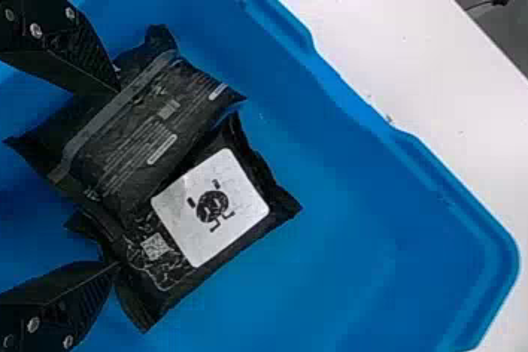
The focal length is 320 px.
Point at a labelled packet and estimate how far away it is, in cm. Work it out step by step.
Location: (112, 143)
Edges: (59, 188), (183, 59)
Size in pixels = √((183 − 59)² + (188 − 59)²) = 179 px
Actual size ≈ 11.1 cm
Depth = focal length × actual size ÷ size in pixels = 320 × 11.1 ÷ 179 = 19.8 cm
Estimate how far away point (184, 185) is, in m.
0.211
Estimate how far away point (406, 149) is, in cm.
20.4
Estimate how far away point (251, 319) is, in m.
0.246
